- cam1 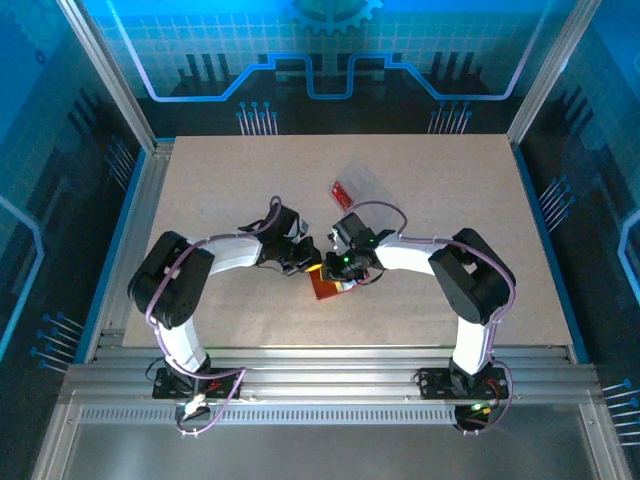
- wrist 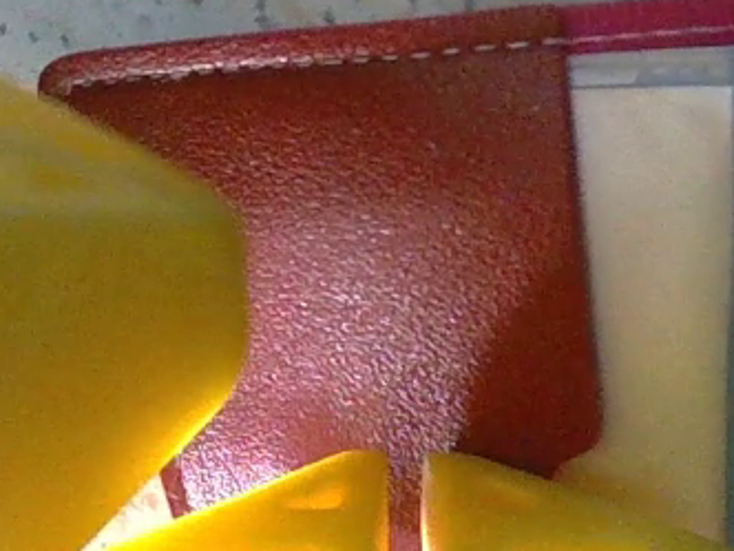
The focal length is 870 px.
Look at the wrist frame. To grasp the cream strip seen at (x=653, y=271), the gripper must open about 1.2 centimeters.
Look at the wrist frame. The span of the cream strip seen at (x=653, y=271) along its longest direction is 4.2 centimeters.
